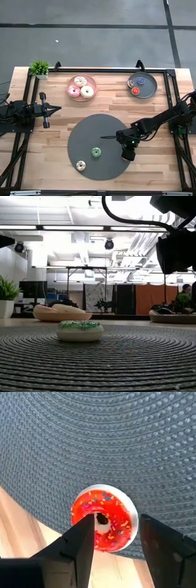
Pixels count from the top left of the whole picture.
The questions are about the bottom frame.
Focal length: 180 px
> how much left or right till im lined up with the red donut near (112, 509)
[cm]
0.4 centimeters to the left
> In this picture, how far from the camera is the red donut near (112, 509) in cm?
about 10.7 centimeters
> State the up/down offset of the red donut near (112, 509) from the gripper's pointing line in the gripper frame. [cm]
0.7 centimeters up
